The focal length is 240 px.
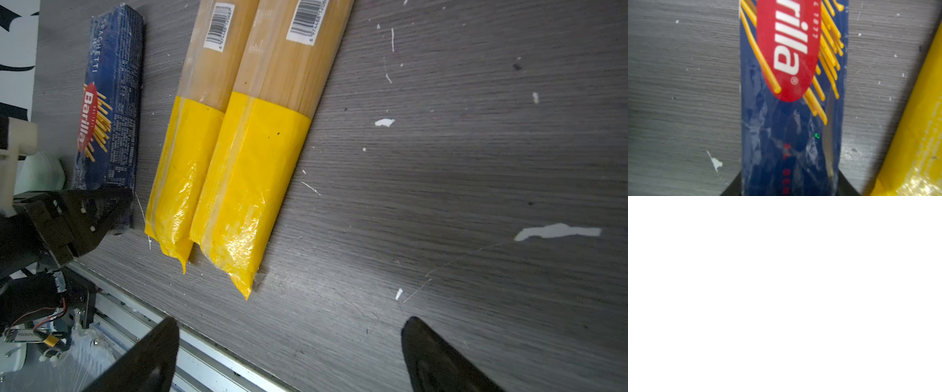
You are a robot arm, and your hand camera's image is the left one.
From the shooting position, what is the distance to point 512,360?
0.482 ft

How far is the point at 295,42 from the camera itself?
0.179m

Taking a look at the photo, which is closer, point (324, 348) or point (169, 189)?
point (324, 348)

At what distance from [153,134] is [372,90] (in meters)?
0.272

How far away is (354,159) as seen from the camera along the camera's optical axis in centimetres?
18.5

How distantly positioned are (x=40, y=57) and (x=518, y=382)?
83.5 cm

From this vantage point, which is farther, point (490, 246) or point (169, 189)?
point (169, 189)

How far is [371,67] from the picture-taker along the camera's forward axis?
0.598ft

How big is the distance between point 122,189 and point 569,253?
1.352 ft

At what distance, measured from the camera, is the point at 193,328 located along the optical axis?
0.806 feet

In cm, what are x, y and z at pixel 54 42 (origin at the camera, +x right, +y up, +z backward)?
(-50.9, 28.2, -41.3)

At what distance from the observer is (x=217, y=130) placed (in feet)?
0.709

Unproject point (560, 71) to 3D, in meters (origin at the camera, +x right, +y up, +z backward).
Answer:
(0.136, 0.065, -0.144)

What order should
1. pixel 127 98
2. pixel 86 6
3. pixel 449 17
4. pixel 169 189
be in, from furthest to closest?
pixel 86 6 > pixel 127 98 > pixel 169 189 > pixel 449 17

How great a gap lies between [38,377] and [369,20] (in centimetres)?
72.1

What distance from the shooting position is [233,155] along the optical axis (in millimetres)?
198

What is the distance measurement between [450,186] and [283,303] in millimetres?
154

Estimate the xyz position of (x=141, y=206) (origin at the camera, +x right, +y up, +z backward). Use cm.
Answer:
(-22.8, -1.2, -28.9)

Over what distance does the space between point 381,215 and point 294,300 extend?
99 millimetres

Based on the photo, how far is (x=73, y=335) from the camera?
0.331 metres

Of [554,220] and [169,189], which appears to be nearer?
[554,220]

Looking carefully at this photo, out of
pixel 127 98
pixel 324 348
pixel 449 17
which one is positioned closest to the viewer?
pixel 449 17

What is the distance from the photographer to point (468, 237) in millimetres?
157
